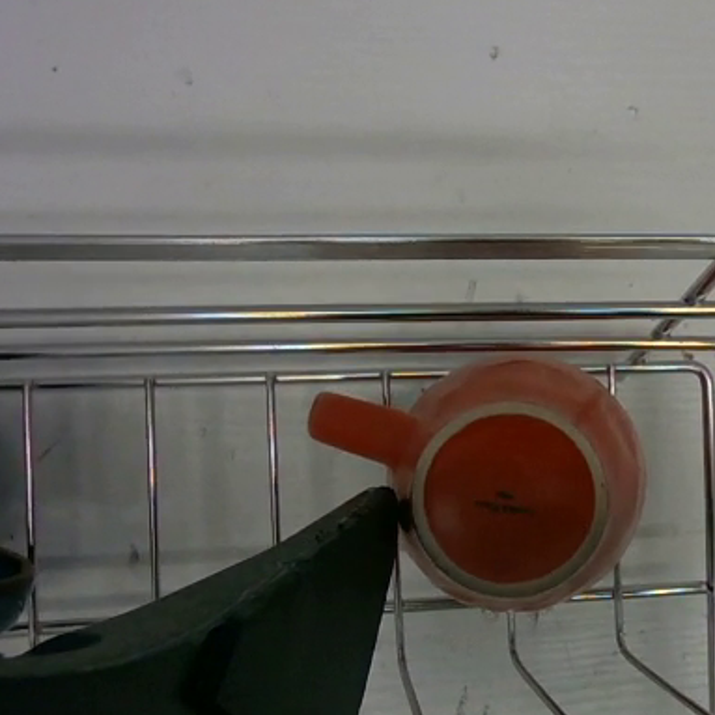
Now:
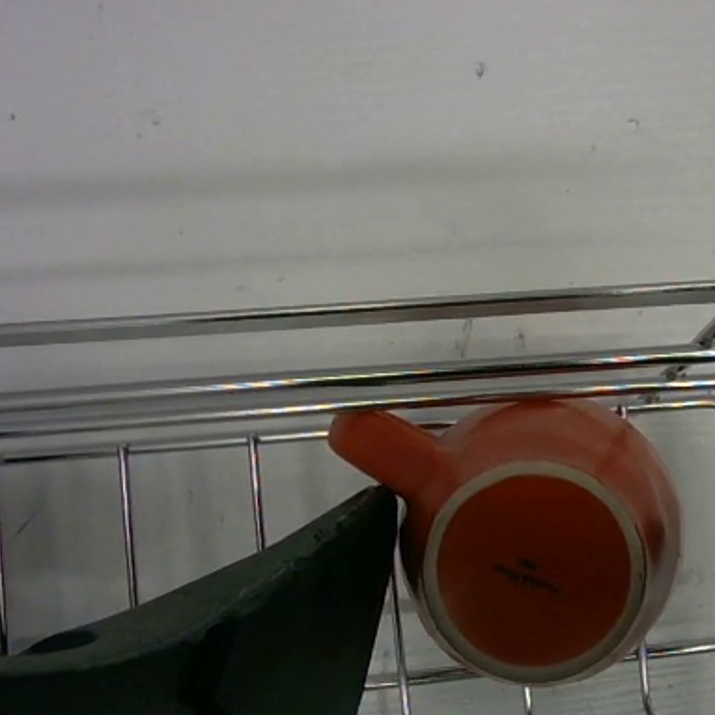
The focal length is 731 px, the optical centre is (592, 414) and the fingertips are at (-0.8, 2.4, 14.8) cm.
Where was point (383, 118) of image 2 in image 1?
[402, 92]
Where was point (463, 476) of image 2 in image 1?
[451, 415]
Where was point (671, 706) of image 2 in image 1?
[642, 650]
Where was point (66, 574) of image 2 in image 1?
[86, 501]
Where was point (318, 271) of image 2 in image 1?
[335, 226]
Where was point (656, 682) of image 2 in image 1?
[628, 627]
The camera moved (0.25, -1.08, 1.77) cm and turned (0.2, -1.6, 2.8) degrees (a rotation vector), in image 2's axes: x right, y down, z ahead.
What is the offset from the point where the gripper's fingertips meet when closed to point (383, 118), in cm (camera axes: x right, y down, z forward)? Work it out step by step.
In image 1: (402, 92)
Lens distortion: small
With the camera's turn undone = (402, 92) rotated by (-0.2, 1.6, -2.8) degrees = (409, 106)
Disparity in x = 409 - 383 = 26 px
Pixels from centre = 409 - 592 = -183 px
Depth = (focal length * move right - pixels from centre * move ahead) / disparity = (731 * 0.25 - (-183) * 1.77) / 26 = (182.75 - (-323.91)) / 26 = 506.66 / 26 = 19.5 cm
Right of the camera = (x - centre x) * depth / focal length = (383 - 592) * 19.5 / 731 = -5.6 cm
Down from the camera = (y - centre y) * depth / focal length = (118 - 414) * 19.5 / 731 = -7.9 cm
Offset = (right, down, depth) - fingertips = (-5.6, -7.9, 19.5) - (-0.8, 2.4, 14.8) = (-4.8, -10.3, 4.7) cm
Between the fingers? no
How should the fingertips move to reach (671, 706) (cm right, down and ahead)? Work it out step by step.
In image 1: (642, 650)
Lens distortion: small
With the camera's turn undone = (642, 650) rotated by (-0.2, 1.6, -2.8) degrees = (674, 650)
Disparity in y = 650 - 706 = -56 px
Pixels from centre = 650 - 414 = 236 px
Depth = (focal length * move down - pixels from centre * move ahead) / disparity = (731 * (-1.08) - 236 * 1.77) / (-56) = (-789.48 - 417.72) / (-56) = -1207.2 / (-56) = 21.6 cm
Right of the camera = (x - centre x) * depth / focal length = (671 - 592) * 21.6 / 731 = 2.3 cm
Down from the camera = (y - centre y) * depth / focal length = (706 - 414) * 21.6 / 731 = 8.6 cm
Offset = (right, down, depth) - fingertips = (2.3, 8.6, 21.6) - (-0.8, 2.4, 14.8) = (3.1, 6.2, 6.8) cm
Between the fingers? no
